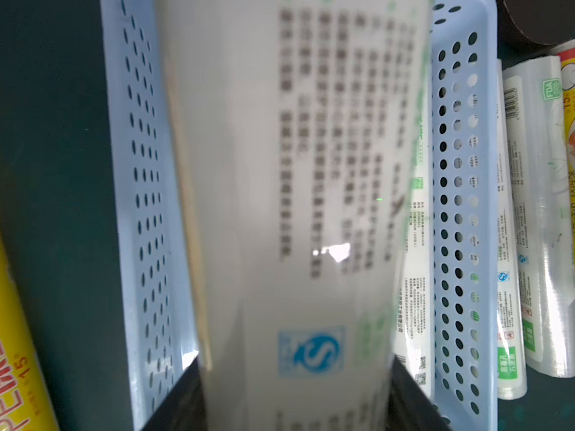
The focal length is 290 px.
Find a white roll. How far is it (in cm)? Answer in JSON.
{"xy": [532, 91], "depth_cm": 26.7}
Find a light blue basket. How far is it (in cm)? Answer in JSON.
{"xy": [464, 12], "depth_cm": 21.2}
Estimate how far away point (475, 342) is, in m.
0.228
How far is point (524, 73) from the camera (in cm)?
27.0
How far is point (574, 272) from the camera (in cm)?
31.0
